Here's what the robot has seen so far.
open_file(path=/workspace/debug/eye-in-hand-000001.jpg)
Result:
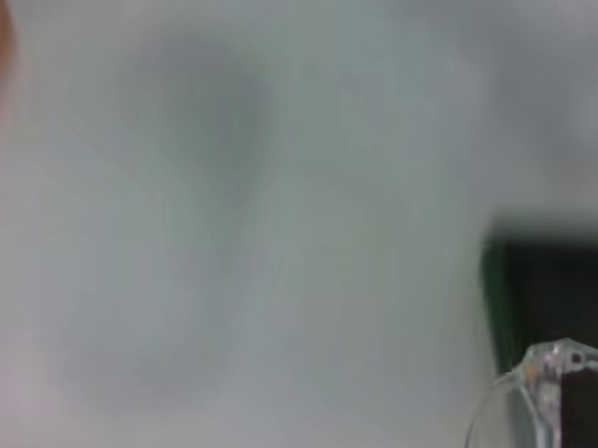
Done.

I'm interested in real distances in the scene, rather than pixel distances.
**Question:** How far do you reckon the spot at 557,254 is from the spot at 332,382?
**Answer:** 13.5 cm

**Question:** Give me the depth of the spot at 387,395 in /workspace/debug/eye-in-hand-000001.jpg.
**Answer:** 33.7 cm

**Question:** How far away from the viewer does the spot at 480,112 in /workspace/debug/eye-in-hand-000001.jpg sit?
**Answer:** 43.3 cm

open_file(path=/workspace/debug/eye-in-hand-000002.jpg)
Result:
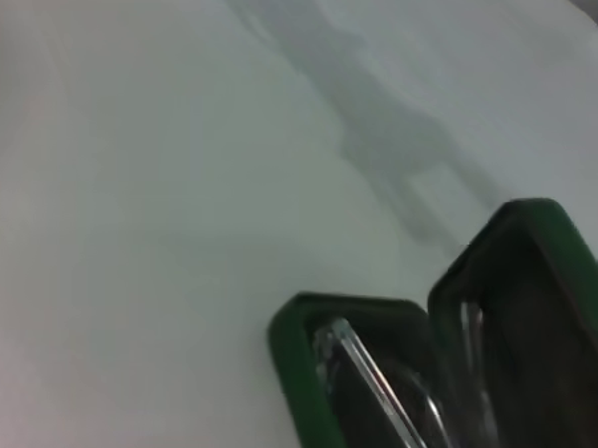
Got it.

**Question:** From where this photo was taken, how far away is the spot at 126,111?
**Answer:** 29.1 cm

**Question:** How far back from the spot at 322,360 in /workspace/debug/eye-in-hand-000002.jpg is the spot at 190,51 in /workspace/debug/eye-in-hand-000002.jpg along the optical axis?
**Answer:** 7.8 cm

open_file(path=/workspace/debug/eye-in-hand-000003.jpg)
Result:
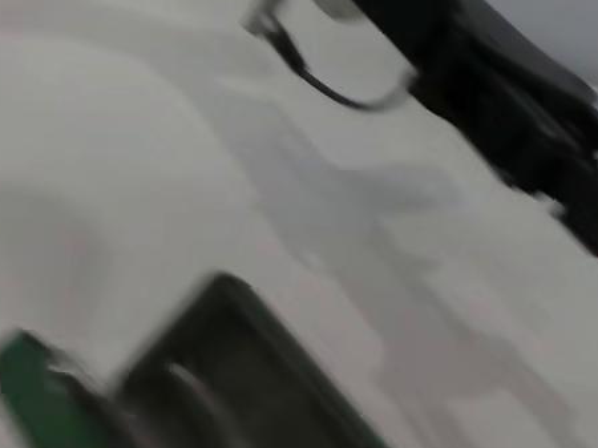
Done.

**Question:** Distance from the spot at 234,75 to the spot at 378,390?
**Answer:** 26.7 cm

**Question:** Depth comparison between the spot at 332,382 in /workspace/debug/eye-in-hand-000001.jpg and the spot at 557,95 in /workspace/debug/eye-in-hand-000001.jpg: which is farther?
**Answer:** The spot at 557,95 in /workspace/debug/eye-in-hand-000001.jpg

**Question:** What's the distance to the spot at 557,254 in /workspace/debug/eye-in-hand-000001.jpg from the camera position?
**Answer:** 39.2 cm

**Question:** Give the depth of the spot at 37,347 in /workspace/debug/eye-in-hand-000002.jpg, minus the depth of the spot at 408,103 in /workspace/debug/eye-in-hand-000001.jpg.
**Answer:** -21.0 cm

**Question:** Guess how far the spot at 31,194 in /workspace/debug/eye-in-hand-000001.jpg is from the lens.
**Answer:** 35.5 cm

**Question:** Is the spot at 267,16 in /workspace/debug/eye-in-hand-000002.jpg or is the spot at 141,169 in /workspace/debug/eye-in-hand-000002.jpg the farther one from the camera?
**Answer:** The spot at 267,16 in /workspace/debug/eye-in-hand-000002.jpg

